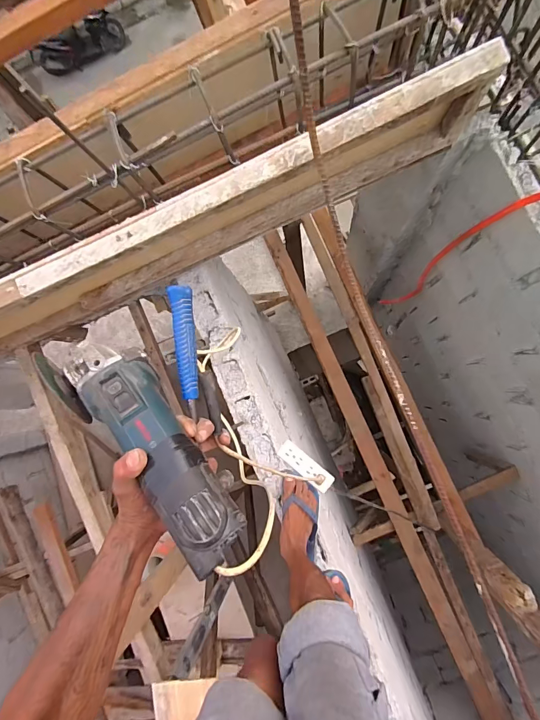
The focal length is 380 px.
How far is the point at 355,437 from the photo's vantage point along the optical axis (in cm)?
180.9

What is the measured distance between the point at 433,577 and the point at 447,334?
1.132 meters

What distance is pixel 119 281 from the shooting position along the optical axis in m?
0.996

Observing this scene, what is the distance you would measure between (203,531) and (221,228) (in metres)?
0.823

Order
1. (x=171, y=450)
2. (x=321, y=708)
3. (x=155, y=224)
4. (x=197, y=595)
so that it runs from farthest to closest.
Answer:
(x=197, y=595) → (x=155, y=224) → (x=321, y=708) → (x=171, y=450)

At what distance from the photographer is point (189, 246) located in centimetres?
97.5

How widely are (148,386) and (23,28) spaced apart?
1.066 metres

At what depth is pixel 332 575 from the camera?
3.323 ft

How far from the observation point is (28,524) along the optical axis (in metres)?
2.120

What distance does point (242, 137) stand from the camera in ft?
3.326

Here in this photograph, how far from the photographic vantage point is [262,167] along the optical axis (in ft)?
2.425

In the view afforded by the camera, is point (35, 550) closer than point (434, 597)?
No

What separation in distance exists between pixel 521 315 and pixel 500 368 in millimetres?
352

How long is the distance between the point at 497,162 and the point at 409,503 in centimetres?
138.3

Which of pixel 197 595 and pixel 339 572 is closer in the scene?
pixel 339 572

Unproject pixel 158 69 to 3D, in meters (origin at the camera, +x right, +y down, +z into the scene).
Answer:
(-0.231, -0.599, 0.779)

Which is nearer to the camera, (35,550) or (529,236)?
(529,236)

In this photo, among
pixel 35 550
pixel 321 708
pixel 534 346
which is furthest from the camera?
pixel 35 550

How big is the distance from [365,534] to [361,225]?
60.93 inches

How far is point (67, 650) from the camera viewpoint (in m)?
0.329

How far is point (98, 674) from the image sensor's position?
1.117 feet

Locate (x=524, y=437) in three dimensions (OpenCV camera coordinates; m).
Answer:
(1.048, 0.318, 1.557)

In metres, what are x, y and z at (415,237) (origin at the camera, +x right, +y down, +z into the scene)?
(0.677, -0.570, 1.758)
